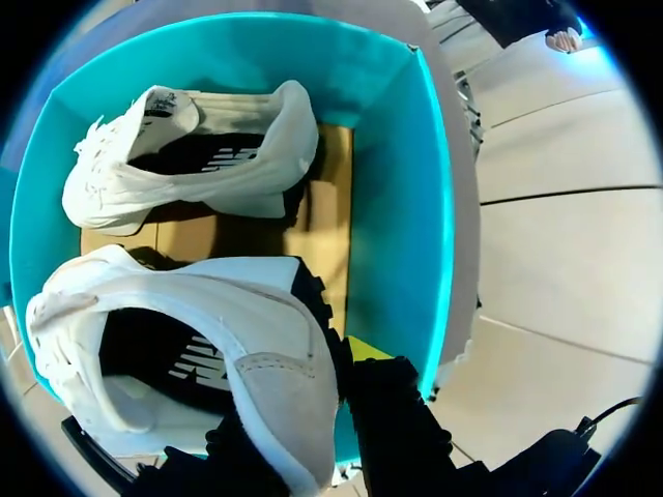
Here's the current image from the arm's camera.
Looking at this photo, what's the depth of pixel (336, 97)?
roughly 173 mm
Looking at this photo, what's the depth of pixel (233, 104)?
roughly 120 mm
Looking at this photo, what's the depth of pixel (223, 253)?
roughly 199 mm
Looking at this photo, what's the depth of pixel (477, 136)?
roughly 1227 mm
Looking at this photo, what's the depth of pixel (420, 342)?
roughly 115 mm
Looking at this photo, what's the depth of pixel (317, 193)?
roughly 223 mm
